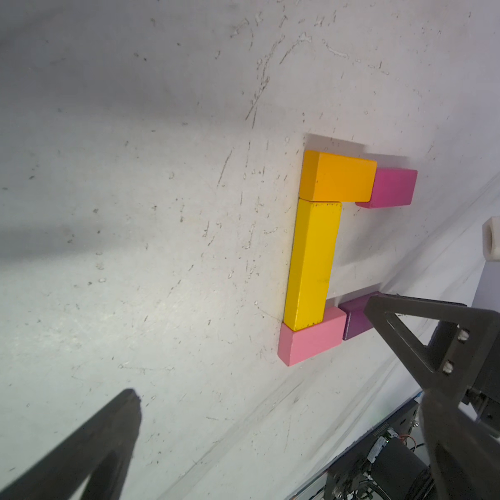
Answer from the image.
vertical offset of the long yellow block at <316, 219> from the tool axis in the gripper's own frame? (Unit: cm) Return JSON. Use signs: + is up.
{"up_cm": 1.8}

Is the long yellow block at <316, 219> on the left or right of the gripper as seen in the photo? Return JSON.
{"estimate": "right"}

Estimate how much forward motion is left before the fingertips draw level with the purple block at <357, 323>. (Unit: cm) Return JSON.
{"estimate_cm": 14.0}

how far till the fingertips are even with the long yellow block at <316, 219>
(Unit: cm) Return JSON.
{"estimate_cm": 11.3}

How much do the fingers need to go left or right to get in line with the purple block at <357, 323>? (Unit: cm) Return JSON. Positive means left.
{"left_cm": -6.9}

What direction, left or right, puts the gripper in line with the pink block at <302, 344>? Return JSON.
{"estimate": "right"}

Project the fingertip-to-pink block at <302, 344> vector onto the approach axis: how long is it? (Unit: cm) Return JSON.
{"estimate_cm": 10.0}

